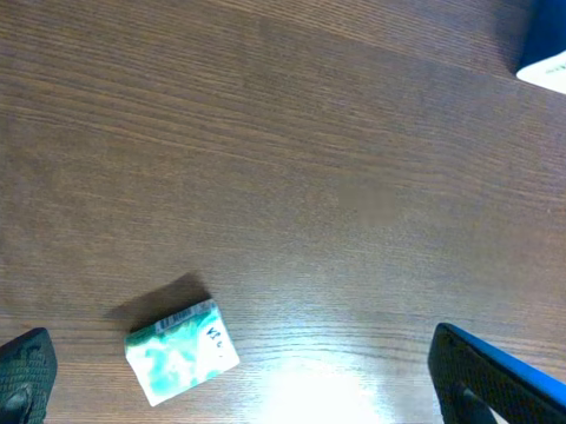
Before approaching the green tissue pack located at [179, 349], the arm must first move 4.7 centimeters left and 14.3 centimeters down.
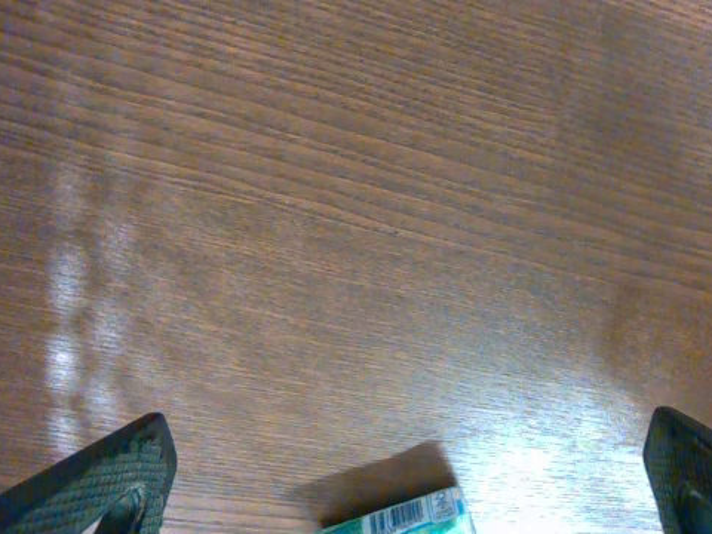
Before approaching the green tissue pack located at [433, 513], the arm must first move 1.0 centimeters right and 12.5 centimeters down.
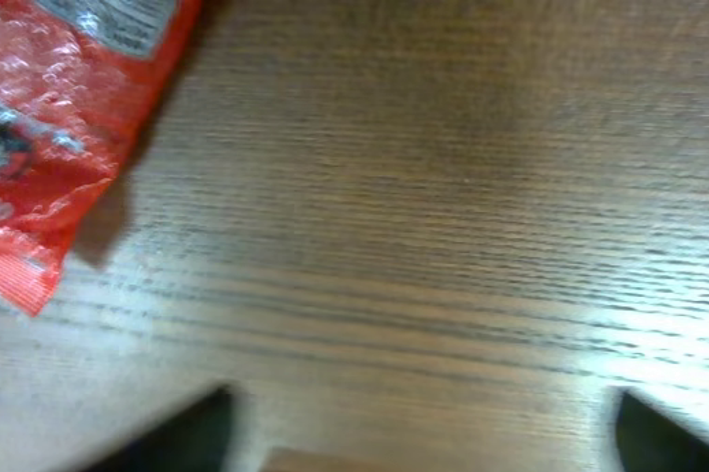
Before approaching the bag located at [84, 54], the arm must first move 8.5 centimeters left and 6.9 centimeters up.
